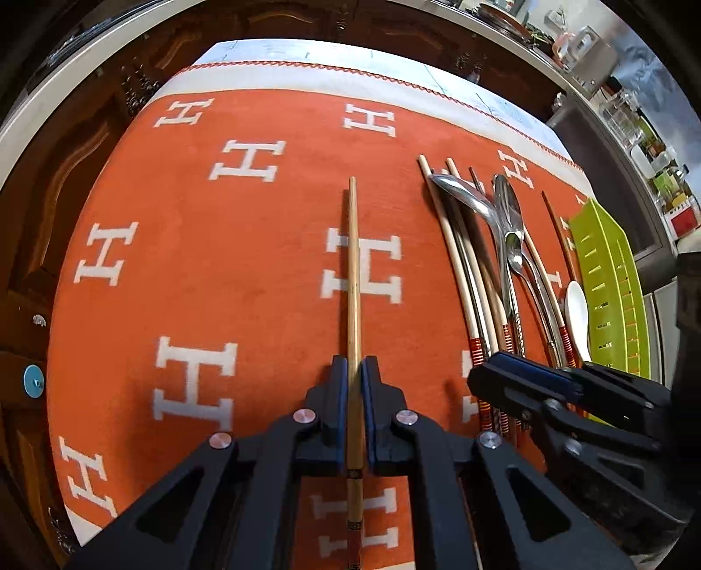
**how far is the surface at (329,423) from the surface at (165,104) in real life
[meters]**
0.304 meters

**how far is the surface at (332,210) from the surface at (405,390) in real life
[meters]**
0.115 meters

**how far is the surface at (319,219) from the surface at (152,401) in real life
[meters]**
0.142 meters

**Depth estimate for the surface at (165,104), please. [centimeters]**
16.7 centimeters

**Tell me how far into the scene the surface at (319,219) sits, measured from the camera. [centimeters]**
15.8 centimeters

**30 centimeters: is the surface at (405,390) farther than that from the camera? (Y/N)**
N

